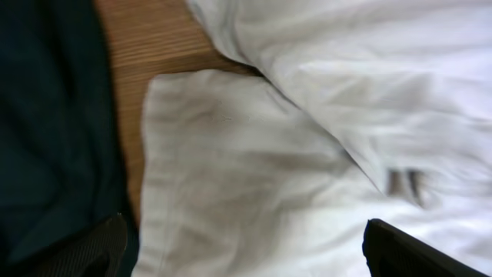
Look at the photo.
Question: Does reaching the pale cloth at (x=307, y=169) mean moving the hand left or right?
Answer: Right.

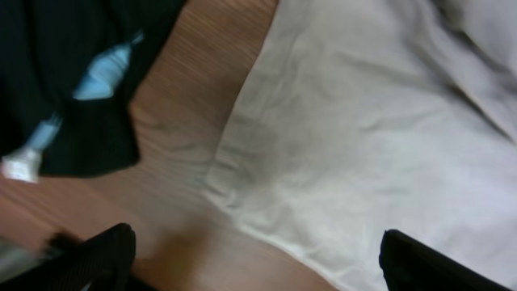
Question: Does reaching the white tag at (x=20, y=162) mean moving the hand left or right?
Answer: Left.

